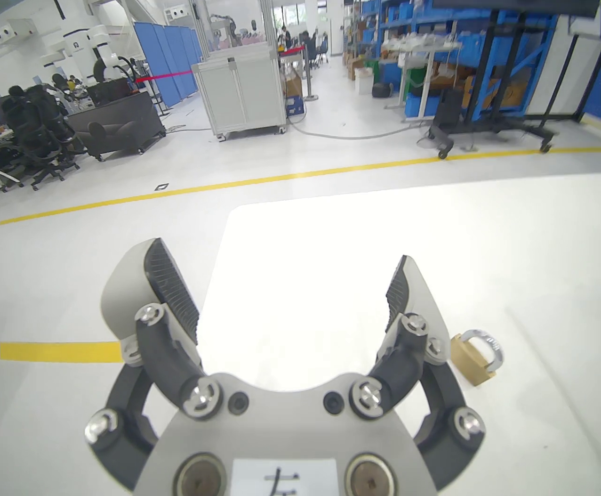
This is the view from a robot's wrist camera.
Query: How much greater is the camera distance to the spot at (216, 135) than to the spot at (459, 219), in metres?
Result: 2.60 meters
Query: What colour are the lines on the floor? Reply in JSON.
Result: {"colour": "yellow"}
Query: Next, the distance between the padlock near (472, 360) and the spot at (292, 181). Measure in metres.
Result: 1.91 meters
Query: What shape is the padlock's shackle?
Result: The shackle is a curved U shape.
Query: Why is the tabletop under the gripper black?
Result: It's not black; it's white.
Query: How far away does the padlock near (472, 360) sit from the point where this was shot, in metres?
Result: 0.21 meters
